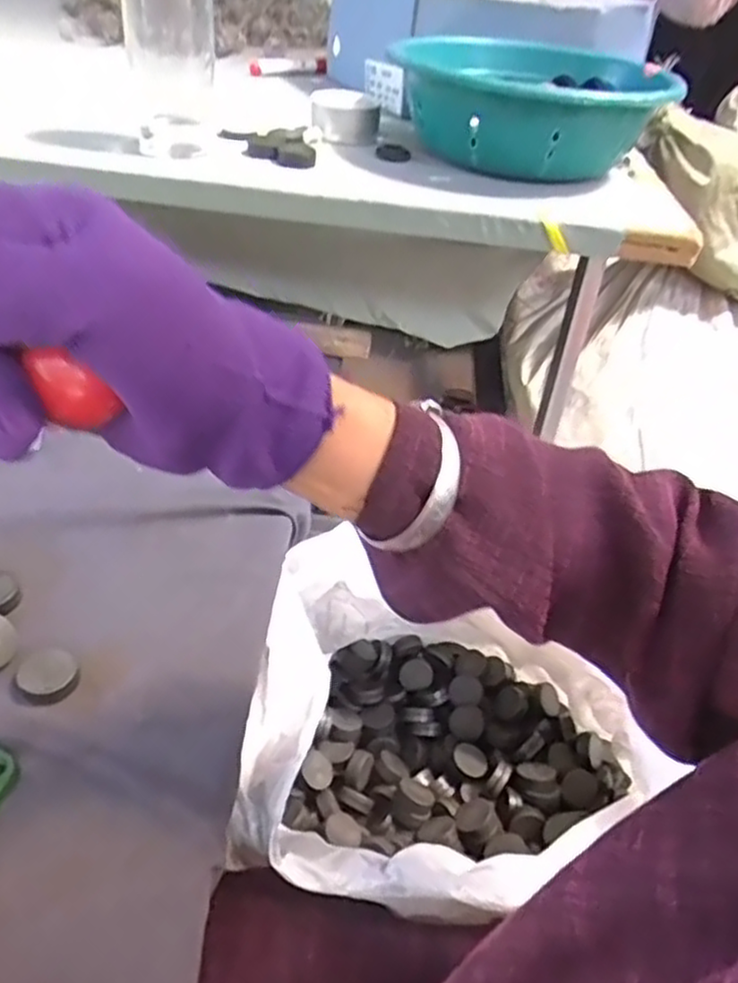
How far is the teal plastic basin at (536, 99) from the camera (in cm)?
68.5
